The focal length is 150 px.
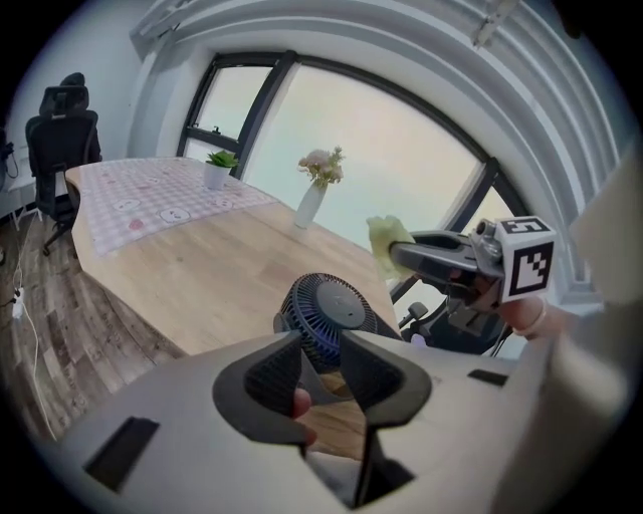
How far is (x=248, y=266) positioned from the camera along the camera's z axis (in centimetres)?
30.5

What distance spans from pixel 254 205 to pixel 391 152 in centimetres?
94.2

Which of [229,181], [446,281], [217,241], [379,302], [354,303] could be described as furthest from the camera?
[229,181]

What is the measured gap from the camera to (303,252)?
46.3cm

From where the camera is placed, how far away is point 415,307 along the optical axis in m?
0.687

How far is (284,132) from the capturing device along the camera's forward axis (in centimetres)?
95.8

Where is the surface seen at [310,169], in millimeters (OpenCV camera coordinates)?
(-39, -321, 504)

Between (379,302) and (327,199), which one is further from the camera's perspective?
(327,199)

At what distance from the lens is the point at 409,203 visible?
37.75 inches

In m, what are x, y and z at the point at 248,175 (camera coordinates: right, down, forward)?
(-0.642, -0.727, 1.166)

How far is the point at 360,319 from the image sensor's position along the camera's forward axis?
0.644 feet

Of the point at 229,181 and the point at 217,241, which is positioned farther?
the point at 229,181

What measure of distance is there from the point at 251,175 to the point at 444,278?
1.465 meters

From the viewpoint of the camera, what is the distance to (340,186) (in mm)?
1029

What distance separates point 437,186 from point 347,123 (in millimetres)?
766

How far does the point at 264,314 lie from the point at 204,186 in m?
0.604

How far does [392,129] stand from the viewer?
79.0 cm
